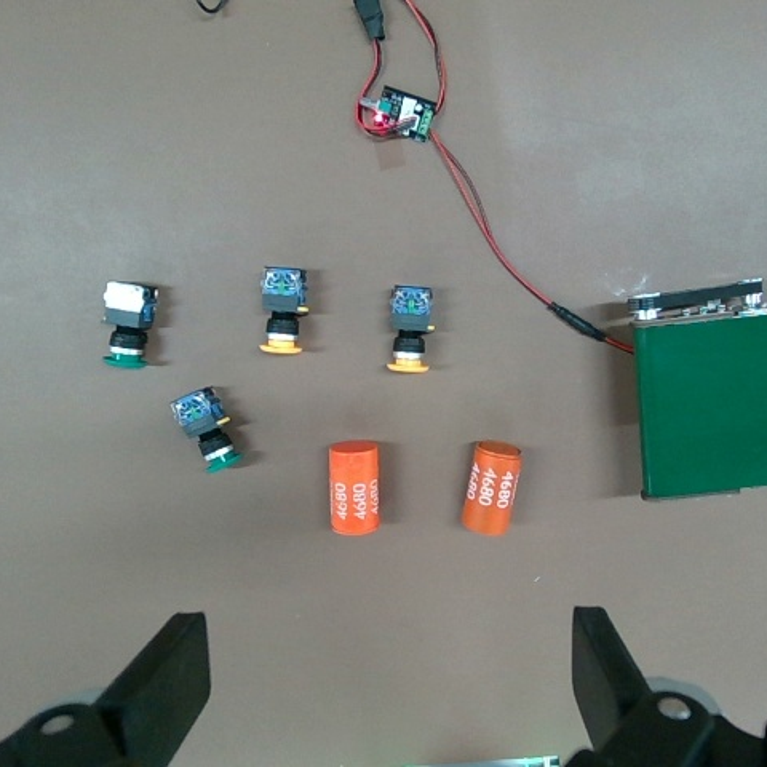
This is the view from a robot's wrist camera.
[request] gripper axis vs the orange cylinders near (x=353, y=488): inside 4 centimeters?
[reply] No.
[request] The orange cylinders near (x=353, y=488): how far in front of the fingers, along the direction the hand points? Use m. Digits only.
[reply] 0.403
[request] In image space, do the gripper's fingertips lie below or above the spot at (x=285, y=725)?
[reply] Above.
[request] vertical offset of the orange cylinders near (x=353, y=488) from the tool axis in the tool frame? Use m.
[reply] 0.063 down
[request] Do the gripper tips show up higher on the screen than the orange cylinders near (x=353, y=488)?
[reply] No.
